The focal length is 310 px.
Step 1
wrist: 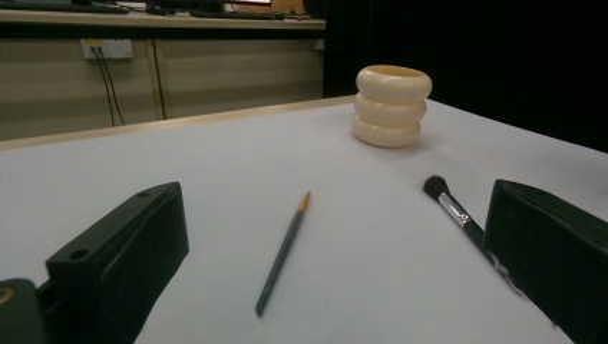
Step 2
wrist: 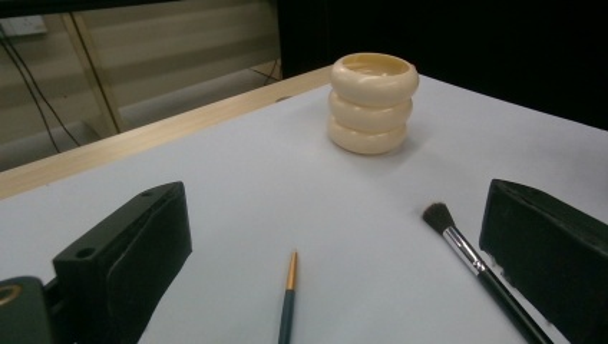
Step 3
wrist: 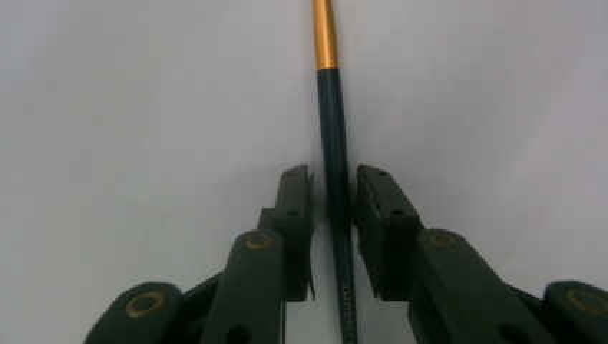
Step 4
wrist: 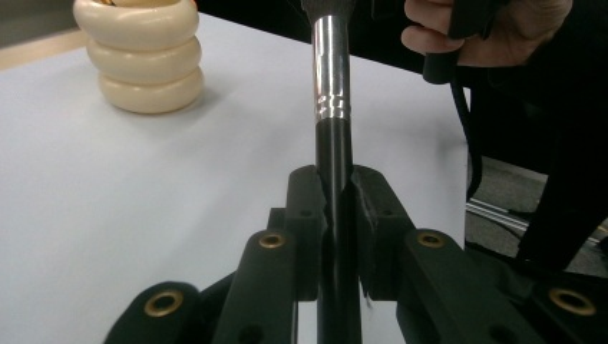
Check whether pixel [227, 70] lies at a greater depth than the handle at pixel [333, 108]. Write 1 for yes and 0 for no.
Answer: 1
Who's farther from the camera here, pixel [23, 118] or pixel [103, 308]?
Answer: pixel [23, 118]
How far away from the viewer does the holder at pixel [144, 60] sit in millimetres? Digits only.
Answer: 278
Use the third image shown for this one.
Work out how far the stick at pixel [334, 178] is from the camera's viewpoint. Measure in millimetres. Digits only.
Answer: 93
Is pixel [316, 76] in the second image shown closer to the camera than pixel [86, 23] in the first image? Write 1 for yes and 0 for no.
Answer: 1
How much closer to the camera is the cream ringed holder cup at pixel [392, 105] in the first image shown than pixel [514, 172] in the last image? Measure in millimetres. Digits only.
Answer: 994
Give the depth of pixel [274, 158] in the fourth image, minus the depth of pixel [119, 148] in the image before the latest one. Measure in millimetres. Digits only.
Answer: 184
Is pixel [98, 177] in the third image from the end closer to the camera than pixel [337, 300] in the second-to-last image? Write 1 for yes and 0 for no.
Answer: 0
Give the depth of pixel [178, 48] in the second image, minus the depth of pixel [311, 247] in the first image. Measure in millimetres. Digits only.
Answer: 1197
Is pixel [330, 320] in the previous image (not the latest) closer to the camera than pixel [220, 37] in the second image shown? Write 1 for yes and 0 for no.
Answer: 1
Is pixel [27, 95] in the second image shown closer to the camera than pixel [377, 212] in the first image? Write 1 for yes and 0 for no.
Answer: 0
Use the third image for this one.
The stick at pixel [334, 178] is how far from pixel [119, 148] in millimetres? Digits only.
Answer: 76
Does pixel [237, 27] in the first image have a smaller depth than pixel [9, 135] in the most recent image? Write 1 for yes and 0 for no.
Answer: 0
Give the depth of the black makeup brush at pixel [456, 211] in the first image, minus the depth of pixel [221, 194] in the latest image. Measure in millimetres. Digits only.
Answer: 48
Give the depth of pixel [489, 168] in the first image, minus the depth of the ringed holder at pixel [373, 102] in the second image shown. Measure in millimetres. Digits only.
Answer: 68
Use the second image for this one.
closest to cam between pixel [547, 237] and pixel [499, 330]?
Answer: pixel [547, 237]
